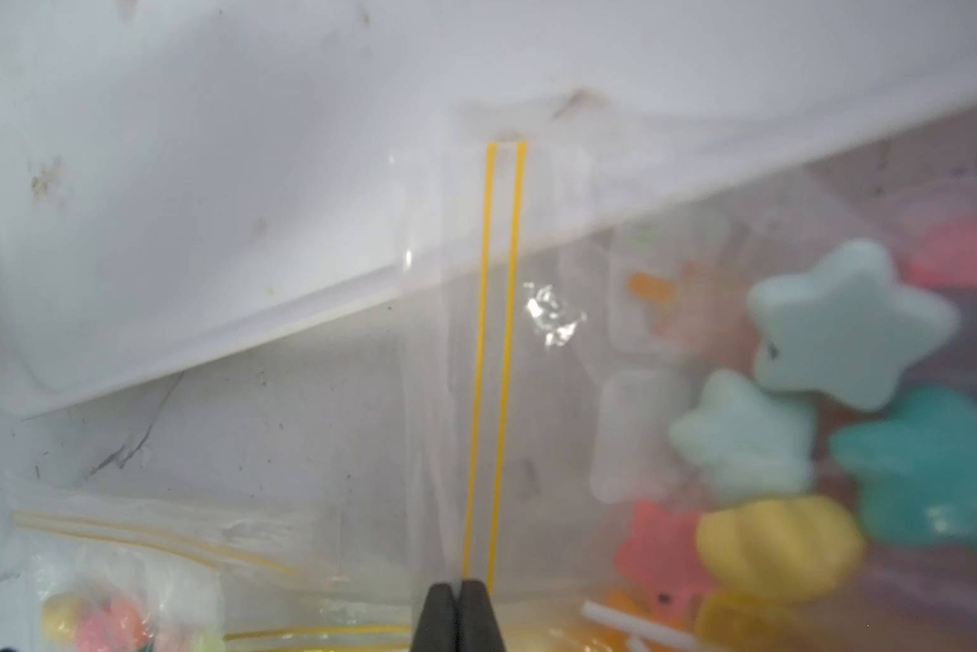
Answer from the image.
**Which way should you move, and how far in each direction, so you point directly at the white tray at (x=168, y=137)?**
left: 100 mm / up: 88 mm

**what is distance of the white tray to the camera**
146 mm

